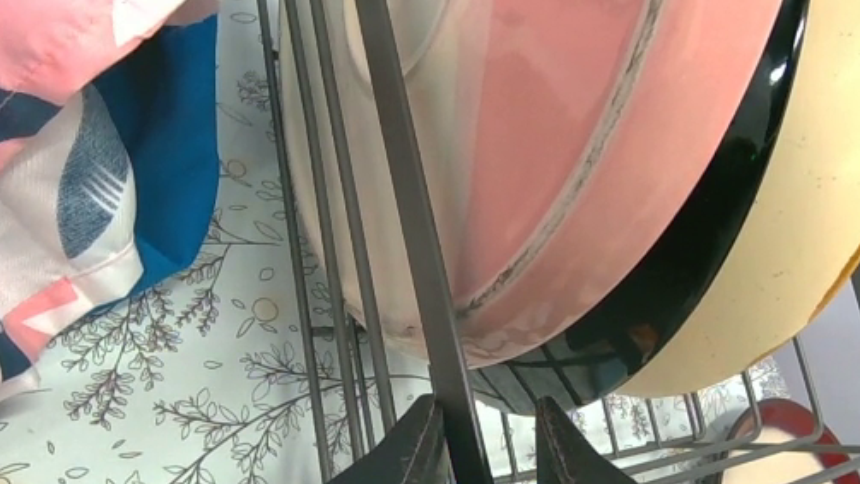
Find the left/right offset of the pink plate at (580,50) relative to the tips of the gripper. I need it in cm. Right 1.5 centimeters.
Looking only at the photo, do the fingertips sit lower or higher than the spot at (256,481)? Higher.
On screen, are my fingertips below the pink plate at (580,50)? Yes.
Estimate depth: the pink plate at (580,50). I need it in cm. 10.9 centimeters.
